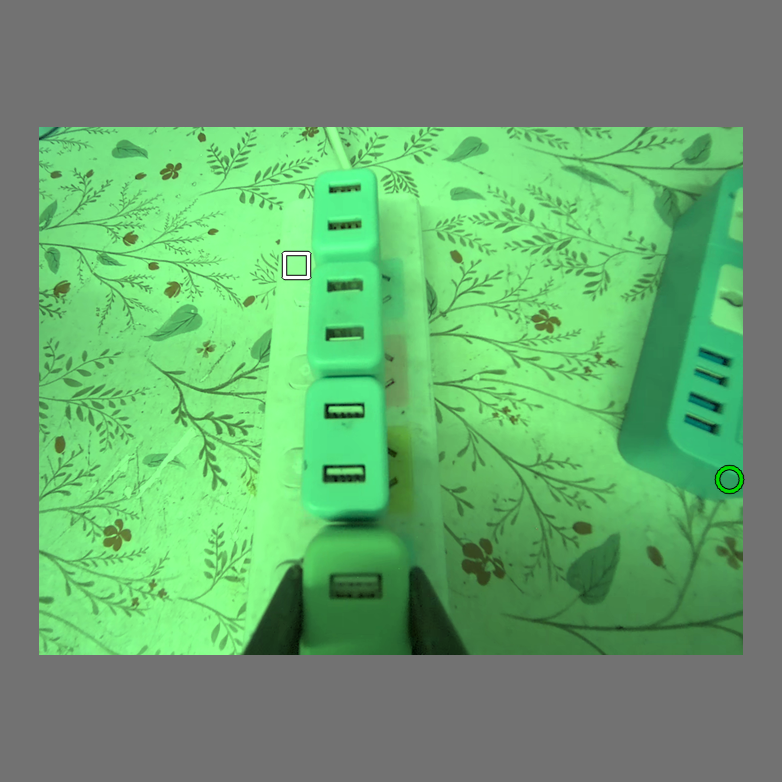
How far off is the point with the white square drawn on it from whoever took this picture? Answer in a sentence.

Its depth is about 17.4 cm.

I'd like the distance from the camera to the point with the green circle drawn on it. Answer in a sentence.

The camera is 15.0 cm from the point with the green circle drawn on it.

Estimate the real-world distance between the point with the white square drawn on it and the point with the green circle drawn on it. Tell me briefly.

Somewhere around 21.0 cm.

